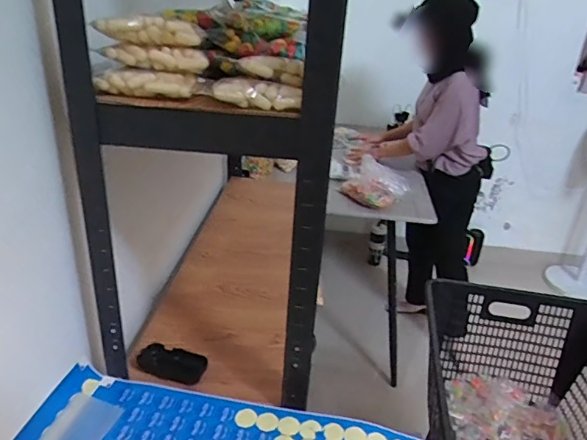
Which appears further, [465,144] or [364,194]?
[465,144]

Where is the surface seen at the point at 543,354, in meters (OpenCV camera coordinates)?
(0.594, 0.319, 1.152)

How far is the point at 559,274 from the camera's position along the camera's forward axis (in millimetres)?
2498

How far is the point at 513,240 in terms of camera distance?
8.646 feet

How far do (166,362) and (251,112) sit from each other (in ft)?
1.48

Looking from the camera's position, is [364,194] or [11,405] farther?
[364,194]

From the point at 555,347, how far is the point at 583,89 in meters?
1.78

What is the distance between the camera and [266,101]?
0.52 meters

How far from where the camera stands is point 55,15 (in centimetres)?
48.9

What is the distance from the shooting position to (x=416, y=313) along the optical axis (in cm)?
211.1

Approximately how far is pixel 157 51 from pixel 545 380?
1.13 m

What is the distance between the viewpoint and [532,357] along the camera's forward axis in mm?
1165

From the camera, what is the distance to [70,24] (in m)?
0.49

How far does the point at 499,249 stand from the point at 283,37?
2.36m

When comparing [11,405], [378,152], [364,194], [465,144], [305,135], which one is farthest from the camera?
[378,152]

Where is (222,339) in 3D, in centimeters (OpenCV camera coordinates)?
(-12.5, 21.0, 85.3)

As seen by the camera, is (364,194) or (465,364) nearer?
(465,364)

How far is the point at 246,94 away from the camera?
510 millimetres

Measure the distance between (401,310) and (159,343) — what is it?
1.50 m

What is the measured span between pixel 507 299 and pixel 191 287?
72.2 centimetres

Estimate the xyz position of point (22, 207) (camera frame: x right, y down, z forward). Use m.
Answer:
(-0.353, -0.016, 0.633)

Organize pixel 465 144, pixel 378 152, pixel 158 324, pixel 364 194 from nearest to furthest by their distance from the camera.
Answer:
pixel 158 324 < pixel 364 194 < pixel 465 144 < pixel 378 152

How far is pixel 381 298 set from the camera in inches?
93.58
